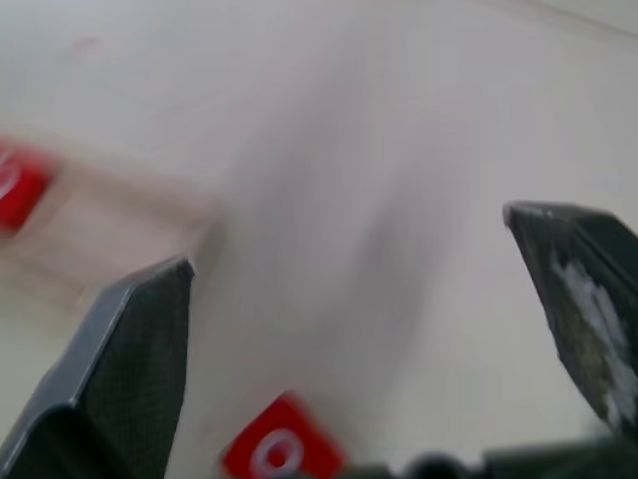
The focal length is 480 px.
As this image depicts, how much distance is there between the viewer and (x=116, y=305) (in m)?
0.073

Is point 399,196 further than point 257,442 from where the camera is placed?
Yes

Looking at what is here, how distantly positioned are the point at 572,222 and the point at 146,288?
0.234ft

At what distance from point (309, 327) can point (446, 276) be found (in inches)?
2.20

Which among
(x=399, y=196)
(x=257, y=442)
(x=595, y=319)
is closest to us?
(x=595, y=319)

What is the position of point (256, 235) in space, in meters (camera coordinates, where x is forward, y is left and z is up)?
(0.183, 0.024, 0.002)

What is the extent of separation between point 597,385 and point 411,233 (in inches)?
4.67

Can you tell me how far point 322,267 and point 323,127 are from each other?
0.066 metres

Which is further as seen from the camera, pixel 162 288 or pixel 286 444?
pixel 286 444

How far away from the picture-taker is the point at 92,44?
0.207m

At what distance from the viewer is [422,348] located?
16.9 centimetres

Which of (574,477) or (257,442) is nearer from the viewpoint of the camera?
(574,477)

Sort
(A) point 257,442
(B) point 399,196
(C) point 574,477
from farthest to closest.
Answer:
1. (B) point 399,196
2. (A) point 257,442
3. (C) point 574,477

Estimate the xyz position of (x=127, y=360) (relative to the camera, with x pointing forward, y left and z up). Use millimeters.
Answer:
(70, 29, -18)

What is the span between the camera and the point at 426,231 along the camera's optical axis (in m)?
0.191

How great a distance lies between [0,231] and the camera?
6.44 inches

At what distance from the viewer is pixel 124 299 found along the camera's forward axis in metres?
0.074

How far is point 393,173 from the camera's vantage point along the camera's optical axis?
20.2 centimetres

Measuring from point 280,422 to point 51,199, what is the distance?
11.7 centimetres

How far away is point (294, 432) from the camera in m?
0.147

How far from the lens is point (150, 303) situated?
8.1 cm

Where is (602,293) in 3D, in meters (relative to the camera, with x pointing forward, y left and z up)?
(0.071, -0.041, -0.008)

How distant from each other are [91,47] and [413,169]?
0.506ft
